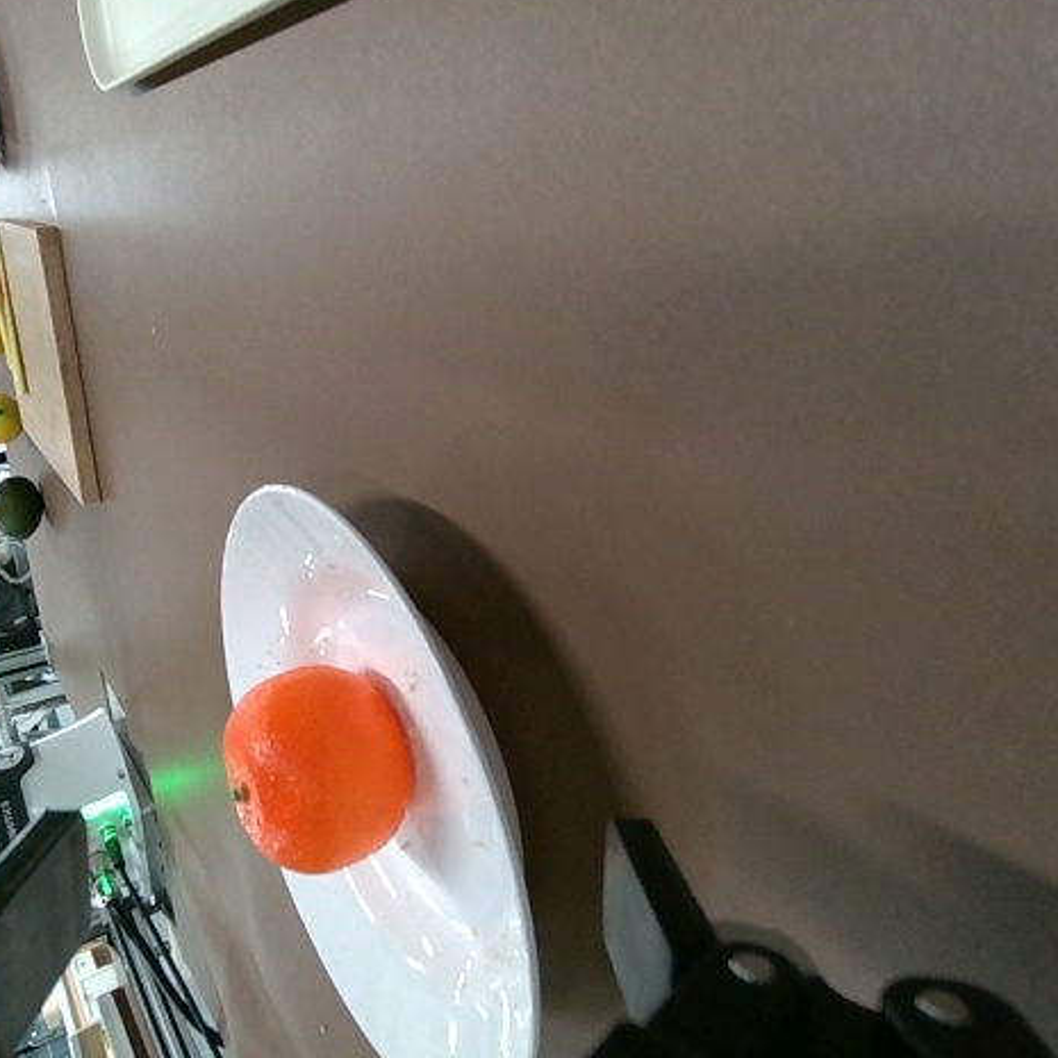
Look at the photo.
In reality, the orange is 6.6 cm wide.
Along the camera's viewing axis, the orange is 29.7 cm out.
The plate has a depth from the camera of 31.2 cm.
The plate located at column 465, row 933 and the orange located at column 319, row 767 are 8.2 cm apart.
